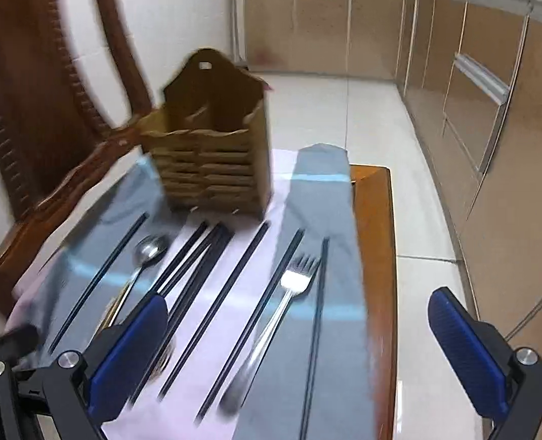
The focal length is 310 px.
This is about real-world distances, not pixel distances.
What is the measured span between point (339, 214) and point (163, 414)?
0.293 meters

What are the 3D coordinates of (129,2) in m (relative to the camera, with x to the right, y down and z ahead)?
(-0.532, -0.758, 0.828)

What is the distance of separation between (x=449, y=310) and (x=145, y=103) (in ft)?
1.677

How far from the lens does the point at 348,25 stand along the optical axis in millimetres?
1781

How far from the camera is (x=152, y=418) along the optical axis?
214 millimetres

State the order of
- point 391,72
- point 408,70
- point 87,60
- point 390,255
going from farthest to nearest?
1. point 391,72
2. point 408,70
3. point 87,60
4. point 390,255

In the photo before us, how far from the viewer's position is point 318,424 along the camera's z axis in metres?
0.202

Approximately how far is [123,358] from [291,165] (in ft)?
1.350

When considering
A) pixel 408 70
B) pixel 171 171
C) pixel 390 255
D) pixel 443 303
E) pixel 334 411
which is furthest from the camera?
pixel 408 70

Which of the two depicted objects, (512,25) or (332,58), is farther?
(332,58)

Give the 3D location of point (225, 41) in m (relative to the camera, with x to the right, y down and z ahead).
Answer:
(-0.306, -1.101, 1.696)

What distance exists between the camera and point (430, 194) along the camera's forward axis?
106.1cm

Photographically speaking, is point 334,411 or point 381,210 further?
point 381,210

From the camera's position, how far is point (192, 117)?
31.8cm

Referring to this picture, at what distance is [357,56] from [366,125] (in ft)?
2.666

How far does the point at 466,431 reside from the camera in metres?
0.464

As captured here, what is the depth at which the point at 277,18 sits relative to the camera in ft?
6.117

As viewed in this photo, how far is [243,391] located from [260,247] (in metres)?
0.169

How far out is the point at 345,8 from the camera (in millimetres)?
1699

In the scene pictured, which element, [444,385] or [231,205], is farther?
[444,385]

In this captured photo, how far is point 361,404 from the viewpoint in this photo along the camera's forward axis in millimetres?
208

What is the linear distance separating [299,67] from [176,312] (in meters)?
2.194

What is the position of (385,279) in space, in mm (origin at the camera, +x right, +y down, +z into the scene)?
(121, 64, 311)
